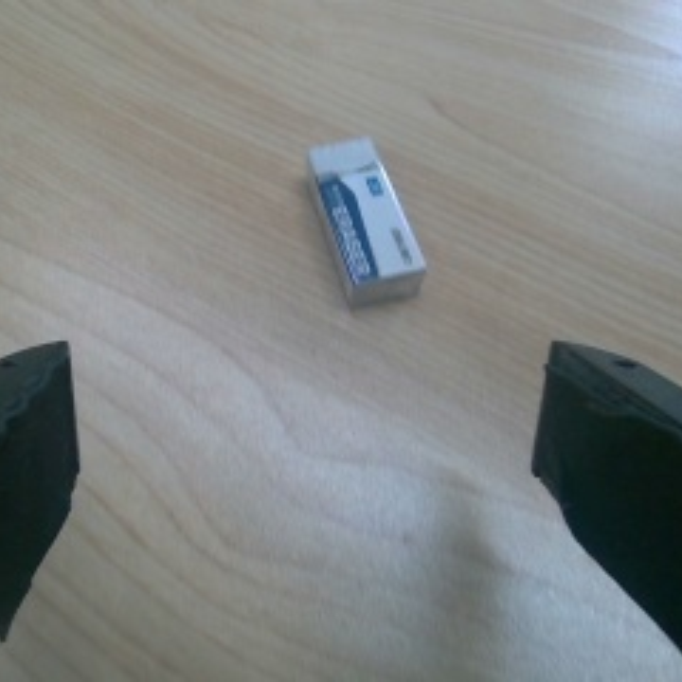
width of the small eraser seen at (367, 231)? approx. 19 mm
